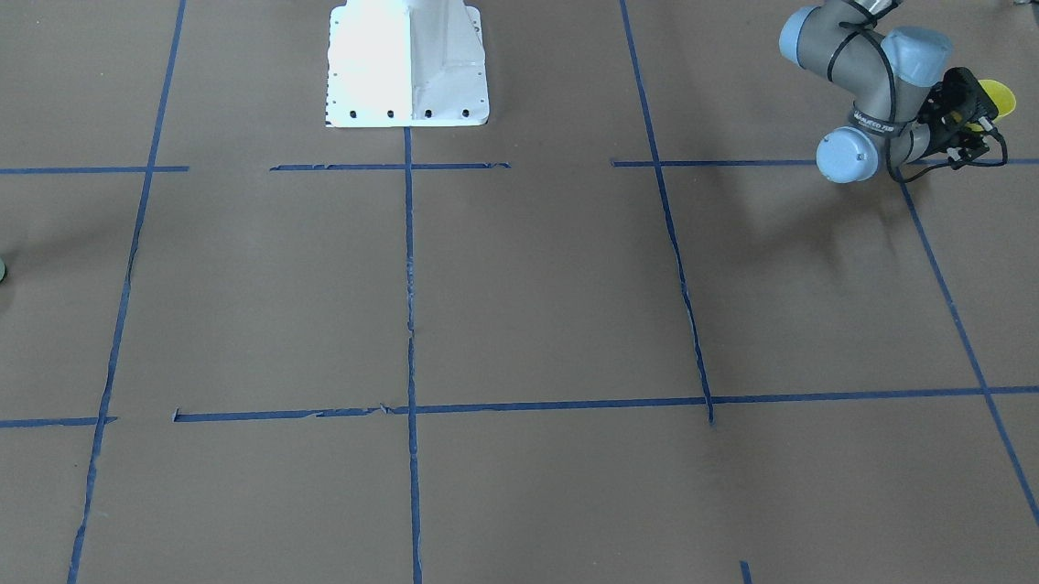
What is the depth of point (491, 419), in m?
0.831
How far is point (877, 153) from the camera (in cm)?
83.2
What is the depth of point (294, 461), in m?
0.804
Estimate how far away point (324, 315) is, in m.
0.885
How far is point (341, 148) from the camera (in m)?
1.005
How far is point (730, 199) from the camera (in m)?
1.007
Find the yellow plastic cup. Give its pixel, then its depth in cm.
(1004, 98), 110.5 cm
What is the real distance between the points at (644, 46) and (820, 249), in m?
0.471
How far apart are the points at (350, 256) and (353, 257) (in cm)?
0.5
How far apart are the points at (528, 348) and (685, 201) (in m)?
0.364
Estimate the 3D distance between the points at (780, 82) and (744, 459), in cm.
69.7
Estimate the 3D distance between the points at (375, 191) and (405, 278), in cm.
15.7
